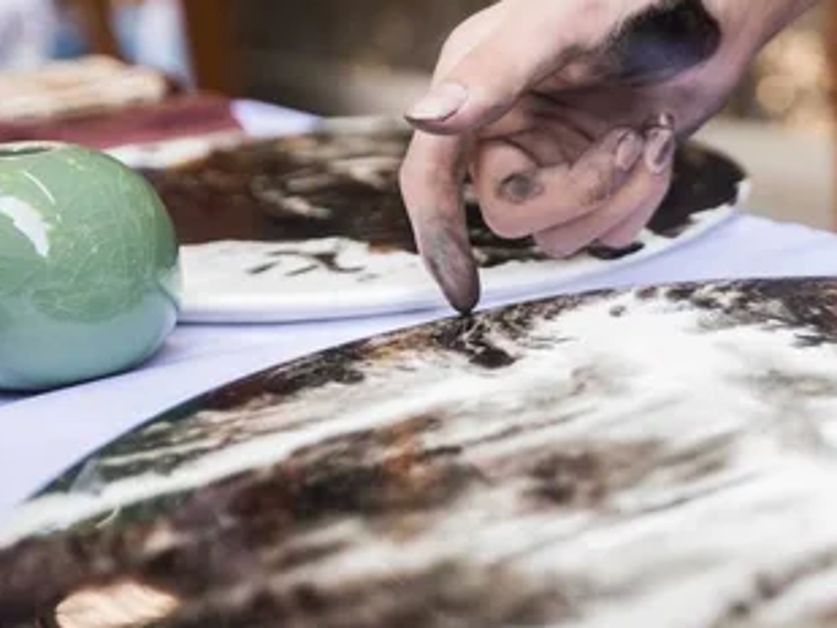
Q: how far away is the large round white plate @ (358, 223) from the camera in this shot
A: Depth: 108.6 centimeters.
